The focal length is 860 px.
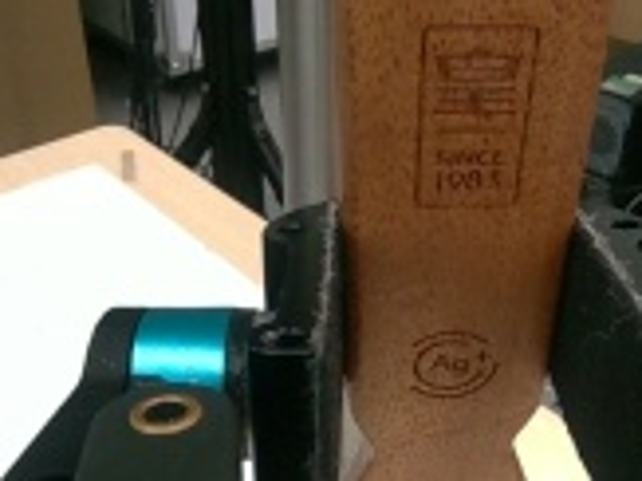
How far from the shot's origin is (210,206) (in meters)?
0.754

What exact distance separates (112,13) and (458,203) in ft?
8.234

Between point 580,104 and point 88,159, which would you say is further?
point 88,159

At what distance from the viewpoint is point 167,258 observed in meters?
0.677

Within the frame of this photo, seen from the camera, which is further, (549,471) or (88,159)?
(88,159)

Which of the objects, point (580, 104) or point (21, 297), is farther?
point (21, 297)

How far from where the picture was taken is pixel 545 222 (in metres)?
0.090

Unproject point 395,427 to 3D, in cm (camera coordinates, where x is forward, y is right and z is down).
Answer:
(10.1, 0.9, 2.2)

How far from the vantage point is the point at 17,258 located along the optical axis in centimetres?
68.1

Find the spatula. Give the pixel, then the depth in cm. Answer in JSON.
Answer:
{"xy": [474, 167], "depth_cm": 8.6}

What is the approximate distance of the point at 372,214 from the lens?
0.089 metres

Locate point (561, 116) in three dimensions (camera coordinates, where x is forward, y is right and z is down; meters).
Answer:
(0.084, 0.024, -0.012)

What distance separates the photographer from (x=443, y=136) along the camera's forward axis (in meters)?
0.085

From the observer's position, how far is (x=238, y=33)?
1614 millimetres

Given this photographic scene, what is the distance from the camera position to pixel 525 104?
0.083 metres
